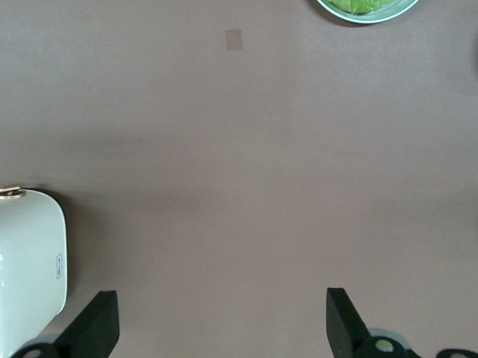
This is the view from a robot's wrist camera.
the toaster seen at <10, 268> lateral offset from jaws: 11.7 inches left
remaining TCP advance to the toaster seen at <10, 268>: 11.1 inches
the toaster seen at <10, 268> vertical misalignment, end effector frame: 3.9 inches down
